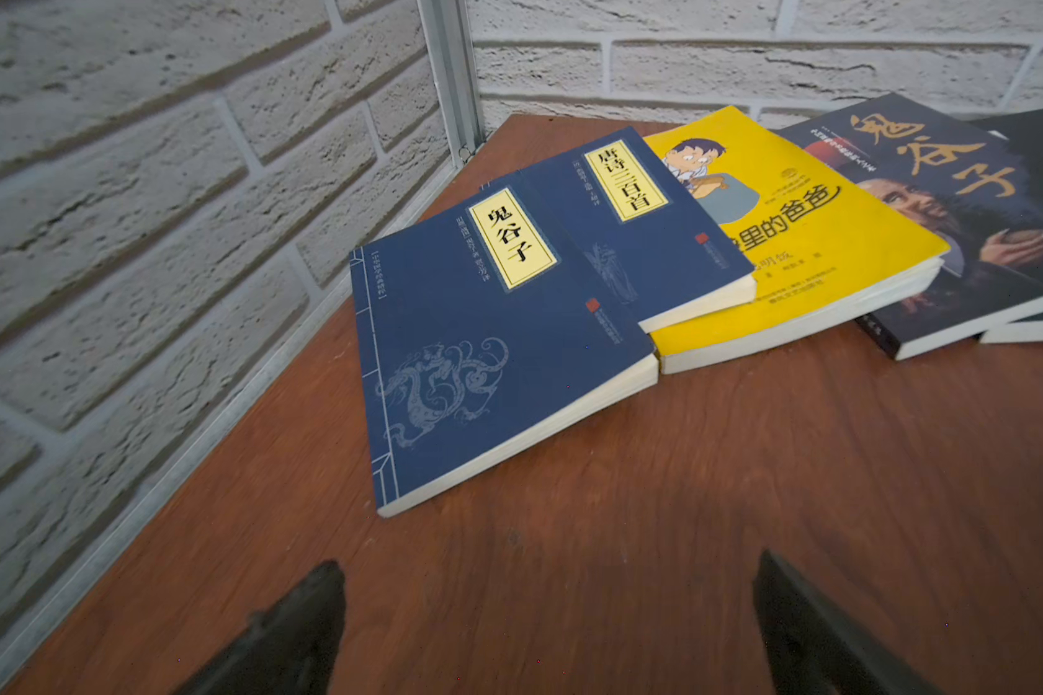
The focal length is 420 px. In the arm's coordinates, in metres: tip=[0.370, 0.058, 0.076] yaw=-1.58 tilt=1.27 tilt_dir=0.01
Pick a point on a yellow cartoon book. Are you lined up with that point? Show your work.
Yellow cartoon book: pixel (841, 256)
Going straight down, the gripper lands at: (569, 640)
Offset right in the image ≈ 0.142 m
Offset up in the image ≈ 0.139 m
Image right, in the arm's axes = (cos(yaw), sin(yaw)) = (cos(-1.58), sin(-1.58)) = (-0.009, -1.000)
Image up, in the arm's axes = (-sin(yaw), cos(yaw)) = (1.000, -0.009)
Move = offset right · image right + offset up · image up = 0.142 · (-0.009, -1.000) + 0.139 · (1.000, -0.009) = (0.138, -0.143) m
Goal = tip + move = (0.370, 0.058) + (0.138, -0.143) = (0.508, -0.085) m
Length of the move = √(0.138² + (-0.143)²) = 0.199 m
Lined up (within 0.02 m)? 0.199 ≥ 0.02, so no
